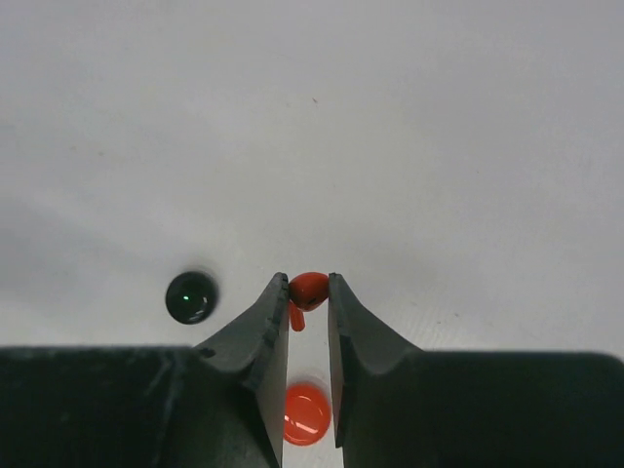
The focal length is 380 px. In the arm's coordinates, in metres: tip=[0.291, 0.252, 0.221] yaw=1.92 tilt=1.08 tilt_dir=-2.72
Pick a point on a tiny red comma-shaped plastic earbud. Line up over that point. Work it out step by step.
Tiny red comma-shaped plastic earbud: at (309, 289)
Where the gripper would land: (309, 281)
Offset right in the picture ≈ 0.002 m
Offset up in the picture ≈ -0.003 m
Picture right, in the arm's axes = (cos(yaw), sin(yaw)) = (cos(1.92), sin(1.92)) = (-0.342, 0.940)
Picture up, in the arm's axes = (-sin(yaw), cos(yaw)) = (-0.940, -0.342)
Move = offset right · picture right + offset up · picture up = 0.002 · (-0.342, 0.940) + (-0.003) · (-0.940, -0.342) = (0.002, 0.003) m
New position = tip + move = (0.291, 0.252) + (0.002, 0.003) = (0.293, 0.255) m
Length of the move = √(0.002² + 0.003²) = 0.004 m
Lined up before the move (within 0.02 m)? 0.004 < 0.02, so yes
